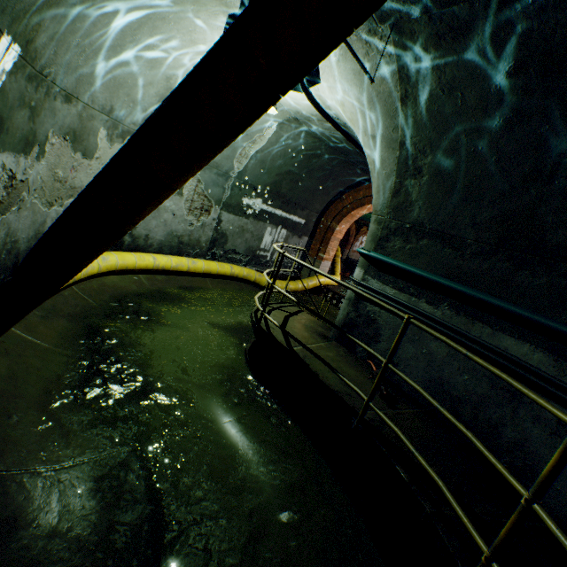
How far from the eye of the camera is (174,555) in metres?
2.21

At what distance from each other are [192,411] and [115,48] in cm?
484

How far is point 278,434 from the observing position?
12.5 feet

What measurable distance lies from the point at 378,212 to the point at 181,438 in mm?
4155

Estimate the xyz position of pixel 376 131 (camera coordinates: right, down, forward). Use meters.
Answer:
(1.33, -2.15, 4.02)

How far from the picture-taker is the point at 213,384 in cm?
434

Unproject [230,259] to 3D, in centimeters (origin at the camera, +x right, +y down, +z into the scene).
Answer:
(-164, -76, 884)

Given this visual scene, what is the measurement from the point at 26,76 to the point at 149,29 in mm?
1723

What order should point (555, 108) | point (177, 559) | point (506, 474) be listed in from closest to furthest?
point (506, 474) → point (177, 559) → point (555, 108)

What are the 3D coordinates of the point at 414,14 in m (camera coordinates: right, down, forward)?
(1.16, -2.38, 2.51)

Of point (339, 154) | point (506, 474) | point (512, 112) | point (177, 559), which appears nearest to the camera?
point (506, 474)

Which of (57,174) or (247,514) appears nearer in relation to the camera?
(247,514)

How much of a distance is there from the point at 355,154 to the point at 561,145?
16.2 ft

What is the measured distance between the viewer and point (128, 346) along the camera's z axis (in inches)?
176

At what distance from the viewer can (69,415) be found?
9.29ft

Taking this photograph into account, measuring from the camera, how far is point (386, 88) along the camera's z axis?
11.4 feet

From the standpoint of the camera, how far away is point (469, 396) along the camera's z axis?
11.3ft

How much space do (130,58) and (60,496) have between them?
5203mm

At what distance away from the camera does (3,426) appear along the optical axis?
2.34 meters

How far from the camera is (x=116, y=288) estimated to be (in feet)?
18.5

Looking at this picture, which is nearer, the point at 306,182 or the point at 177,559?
the point at 177,559

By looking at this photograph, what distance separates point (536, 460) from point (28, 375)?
17.2 feet

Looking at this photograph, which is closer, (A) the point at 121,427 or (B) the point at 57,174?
(A) the point at 121,427
